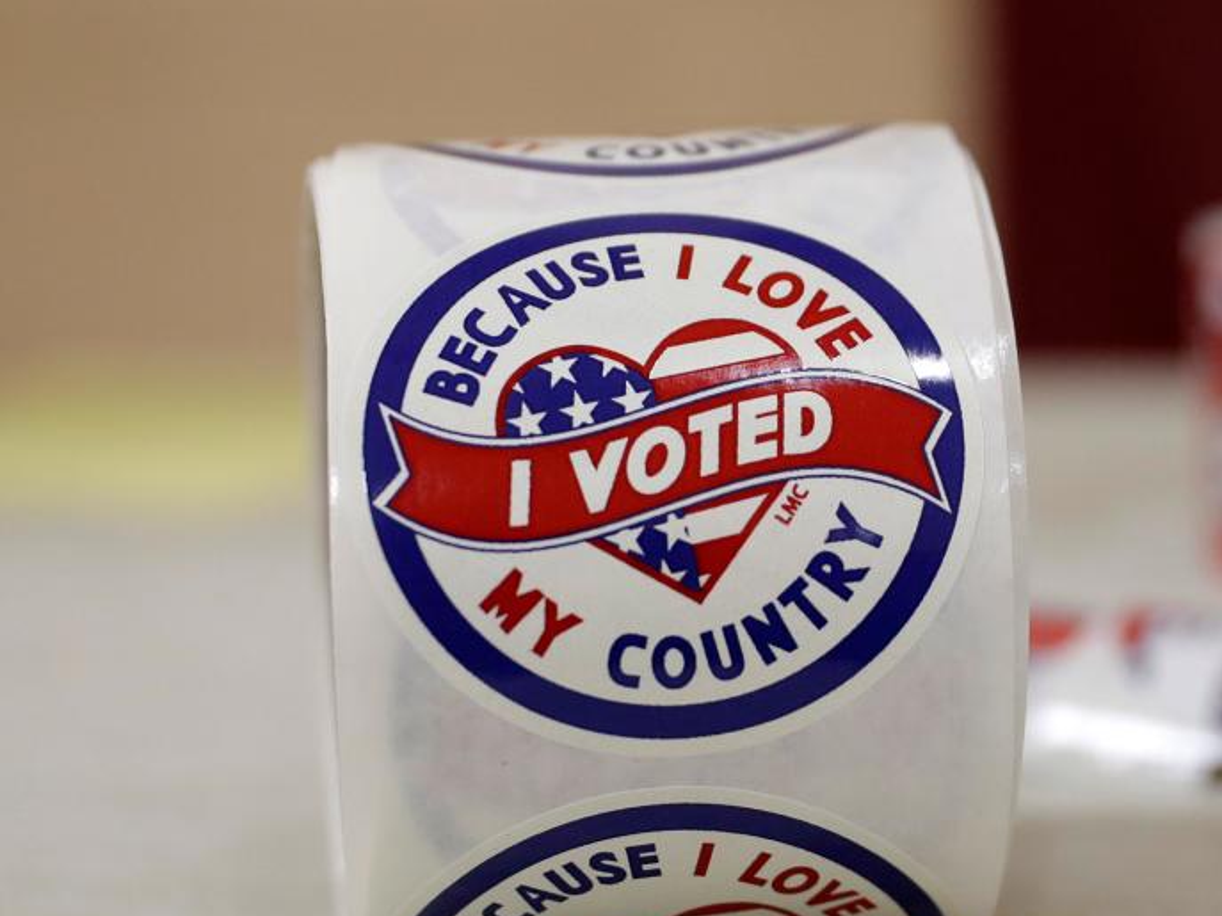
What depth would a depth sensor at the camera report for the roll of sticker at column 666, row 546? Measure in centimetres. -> Roughly 25.9 cm
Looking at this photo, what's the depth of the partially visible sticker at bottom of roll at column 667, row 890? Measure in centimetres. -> Roughly 27.0 cm
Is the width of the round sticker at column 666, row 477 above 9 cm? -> No
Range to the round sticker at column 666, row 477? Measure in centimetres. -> Roughly 26.1 cm
